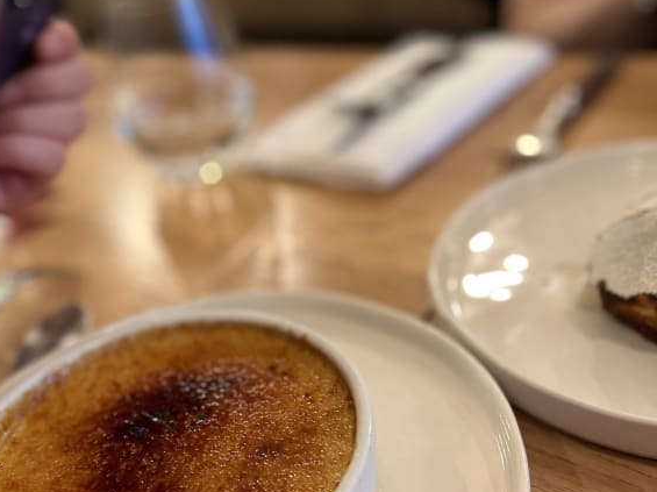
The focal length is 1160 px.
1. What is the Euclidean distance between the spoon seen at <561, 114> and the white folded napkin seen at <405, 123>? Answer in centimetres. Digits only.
7.6
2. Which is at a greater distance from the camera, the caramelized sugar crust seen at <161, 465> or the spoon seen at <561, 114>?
spoon
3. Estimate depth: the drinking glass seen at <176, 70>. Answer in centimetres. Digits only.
61.1
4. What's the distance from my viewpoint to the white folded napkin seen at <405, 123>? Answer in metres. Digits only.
0.580
